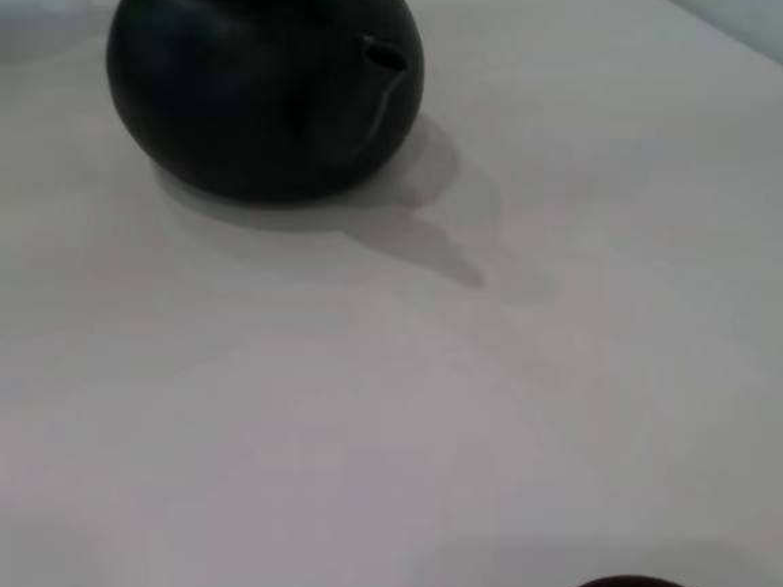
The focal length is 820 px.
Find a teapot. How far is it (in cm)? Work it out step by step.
Pixel: (264, 82)
Opposite edges: (110, 84), (423, 84)
Size in the image = 423 - 110 = 313 px
Real size ~ 12.4 cm
Distance from the camera = focal length * real size / size in the image = 820 * 12.4 / 313 = 32.5 cm
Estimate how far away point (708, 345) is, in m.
0.291
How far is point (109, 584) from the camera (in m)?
0.208
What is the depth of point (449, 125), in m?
0.409
